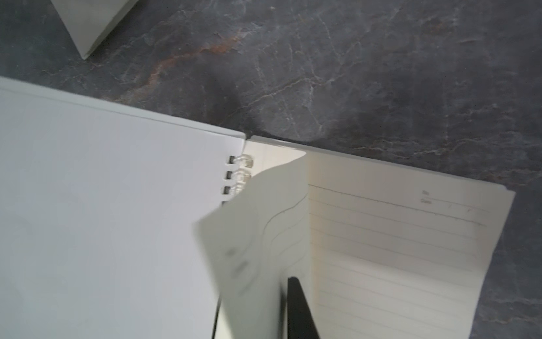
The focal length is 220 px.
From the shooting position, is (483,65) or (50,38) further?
(50,38)

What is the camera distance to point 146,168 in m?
0.184

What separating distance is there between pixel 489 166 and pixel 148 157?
231 millimetres

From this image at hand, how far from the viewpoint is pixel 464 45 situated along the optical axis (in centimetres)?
12.0

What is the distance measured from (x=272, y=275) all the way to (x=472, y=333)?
4.99 inches

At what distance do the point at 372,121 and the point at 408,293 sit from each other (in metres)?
0.100

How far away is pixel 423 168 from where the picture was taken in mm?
126

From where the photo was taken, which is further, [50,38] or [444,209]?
[50,38]

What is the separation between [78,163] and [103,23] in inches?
4.62

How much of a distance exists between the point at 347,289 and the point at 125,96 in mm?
224

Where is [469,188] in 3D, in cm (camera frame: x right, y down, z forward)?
(11.2, 1.0, 11.8)

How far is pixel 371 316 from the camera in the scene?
0.134 m

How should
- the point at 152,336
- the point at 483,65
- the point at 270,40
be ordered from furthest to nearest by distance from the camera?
the point at 152,336 → the point at 270,40 → the point at 483,65

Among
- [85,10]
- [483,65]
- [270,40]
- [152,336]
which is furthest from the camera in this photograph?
[85,10]

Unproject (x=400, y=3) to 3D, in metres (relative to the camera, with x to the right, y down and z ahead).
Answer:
(0.078, -0.093, 0.130)

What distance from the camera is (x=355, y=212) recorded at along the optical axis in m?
0.137

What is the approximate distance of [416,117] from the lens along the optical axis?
127 millimetres

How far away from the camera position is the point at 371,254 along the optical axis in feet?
0.440

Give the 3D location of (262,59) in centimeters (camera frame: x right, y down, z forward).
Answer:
(-0.5, -7.2, 15.8)

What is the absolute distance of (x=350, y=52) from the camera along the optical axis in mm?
139

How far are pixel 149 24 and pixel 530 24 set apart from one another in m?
0.253

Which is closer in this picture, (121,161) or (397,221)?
(397,221)

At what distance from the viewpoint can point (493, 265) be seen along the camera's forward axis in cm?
11.4
